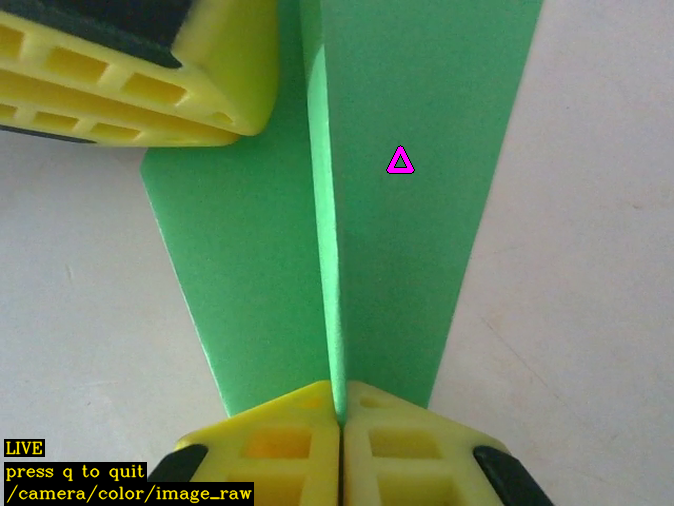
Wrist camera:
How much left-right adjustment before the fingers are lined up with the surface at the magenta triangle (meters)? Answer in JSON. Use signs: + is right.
{"right_m": 0.016}
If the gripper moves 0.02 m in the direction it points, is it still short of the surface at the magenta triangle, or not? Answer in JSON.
{"estimate": true}
